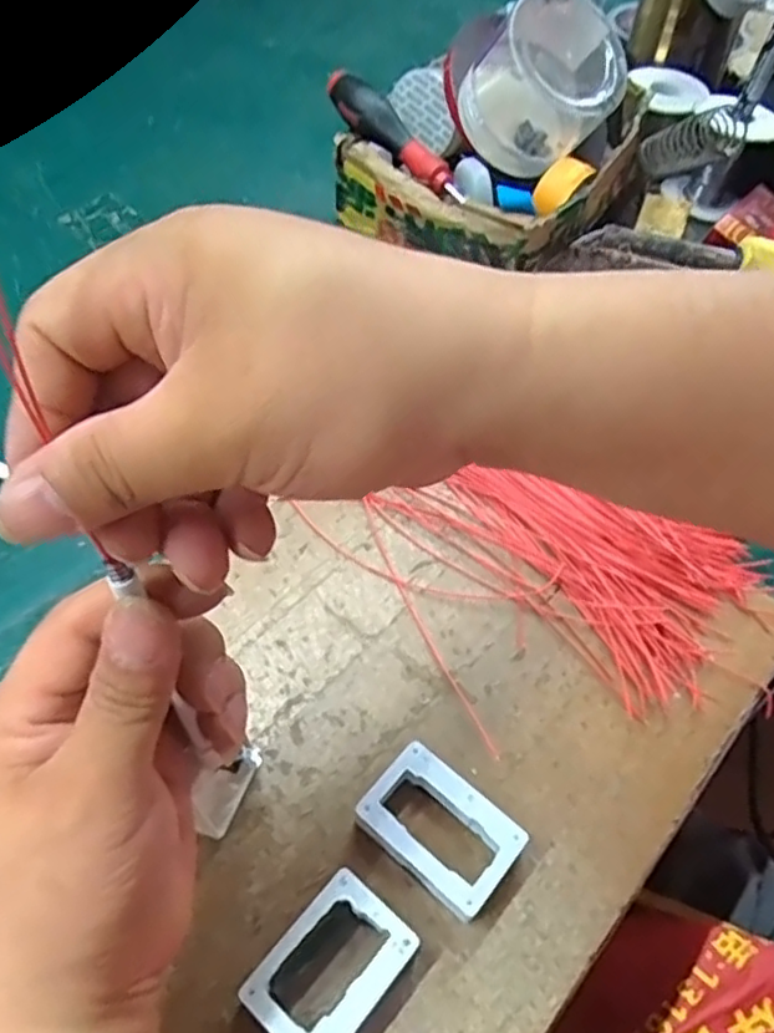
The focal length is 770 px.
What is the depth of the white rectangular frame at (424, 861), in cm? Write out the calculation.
Edges: (377, 780), (499, 884)
Real span across the view ≈ 6.5 cm
Apparent span = √((499 − 377)² + (884 − 780)²) = 160 px
Distance = focal length × real span ÷ apparent span = 770 × 6.5 ÷ 160 = 31.3 cm
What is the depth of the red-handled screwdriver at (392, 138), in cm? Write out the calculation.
Edges: (329, 97), (463, 198)
Real span across the view ≈ 11.2 cm
Apparent span = √((463 − 329)² + (198 − 97)²) = 168 px
Distance = focal length × real span ÷ apparent span = 770 × 11.2 ÷ 168 = 51.3 cm
